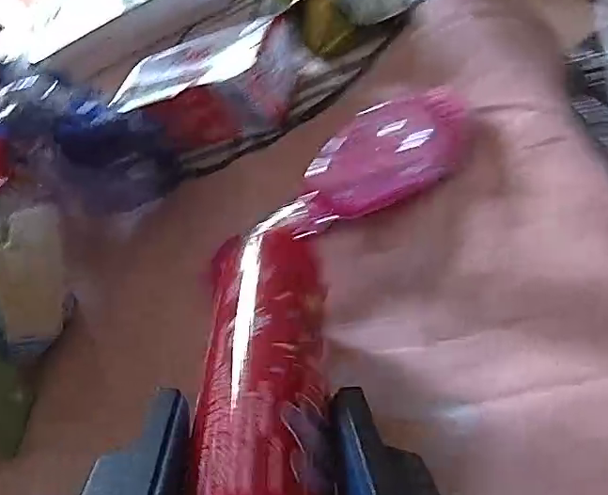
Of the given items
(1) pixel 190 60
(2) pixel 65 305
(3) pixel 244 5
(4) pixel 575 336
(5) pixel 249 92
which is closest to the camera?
(4) pixel 575 336

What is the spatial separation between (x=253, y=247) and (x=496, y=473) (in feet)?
0.280

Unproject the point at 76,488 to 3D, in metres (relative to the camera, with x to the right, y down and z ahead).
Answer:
(-0.070, 0.075, 0.159)

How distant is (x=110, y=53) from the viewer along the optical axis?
1.246 feet

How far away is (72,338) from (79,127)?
81mm

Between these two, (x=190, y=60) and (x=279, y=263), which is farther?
(x=190, y=60)

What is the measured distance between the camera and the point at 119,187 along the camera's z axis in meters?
0.225

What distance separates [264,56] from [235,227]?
78mm

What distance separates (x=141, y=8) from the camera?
36.3 centimetres

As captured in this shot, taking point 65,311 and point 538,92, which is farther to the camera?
point 65,311

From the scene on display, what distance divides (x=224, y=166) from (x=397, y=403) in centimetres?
13.7

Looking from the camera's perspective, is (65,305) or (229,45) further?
(229,45)

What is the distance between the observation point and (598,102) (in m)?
0.180

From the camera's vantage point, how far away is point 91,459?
166 millimetres

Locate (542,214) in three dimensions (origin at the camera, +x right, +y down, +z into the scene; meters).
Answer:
(0.067, -0.009, 0.153)

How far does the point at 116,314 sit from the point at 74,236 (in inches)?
2.64

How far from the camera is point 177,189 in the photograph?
0.244 m

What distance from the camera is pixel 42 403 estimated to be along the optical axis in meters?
0.190

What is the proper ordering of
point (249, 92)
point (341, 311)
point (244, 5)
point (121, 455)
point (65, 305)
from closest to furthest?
point (121, 455), point (341, 311), point (65, 305), point (249, 92), point (244, 5)

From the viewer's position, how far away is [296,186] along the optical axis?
0.700ft

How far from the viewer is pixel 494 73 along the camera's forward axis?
19.5cm

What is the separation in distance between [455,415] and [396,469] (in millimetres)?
45

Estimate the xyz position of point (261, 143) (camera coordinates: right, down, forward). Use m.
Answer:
(-0.017, -0.044, 0.241)
